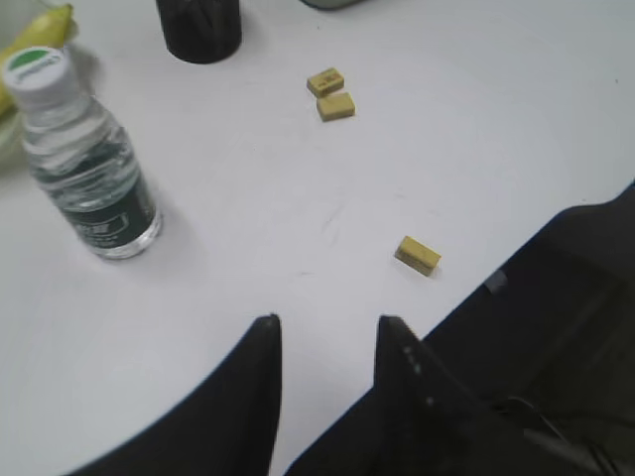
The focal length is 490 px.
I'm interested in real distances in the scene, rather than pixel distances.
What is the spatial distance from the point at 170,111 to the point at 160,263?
0.146 m

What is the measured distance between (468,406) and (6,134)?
1.374 feet

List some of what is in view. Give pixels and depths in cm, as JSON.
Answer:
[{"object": "dark floor", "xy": [556, 328], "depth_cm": 105.5}]

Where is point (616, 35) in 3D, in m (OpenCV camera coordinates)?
(0.317, -0.195, 0.521)

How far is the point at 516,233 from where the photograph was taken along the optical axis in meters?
0.397

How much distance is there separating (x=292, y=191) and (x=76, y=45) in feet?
0.847

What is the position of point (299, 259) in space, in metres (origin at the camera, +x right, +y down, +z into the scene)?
(-0.014, 0.031, 0.374)

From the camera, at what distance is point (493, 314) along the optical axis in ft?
3.486

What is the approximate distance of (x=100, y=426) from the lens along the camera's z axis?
0.311 m

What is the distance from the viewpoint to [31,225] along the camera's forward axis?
373 mm

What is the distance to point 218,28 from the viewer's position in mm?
454

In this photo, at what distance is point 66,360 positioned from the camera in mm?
329

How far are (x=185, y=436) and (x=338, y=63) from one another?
1.464 feet

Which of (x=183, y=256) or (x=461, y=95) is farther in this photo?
(x=461, y=95)

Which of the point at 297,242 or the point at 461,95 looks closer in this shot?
the point at 297,242

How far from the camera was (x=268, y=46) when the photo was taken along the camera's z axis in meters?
0.480

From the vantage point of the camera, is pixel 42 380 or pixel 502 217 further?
pixel 502 217

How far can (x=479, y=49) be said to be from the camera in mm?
497
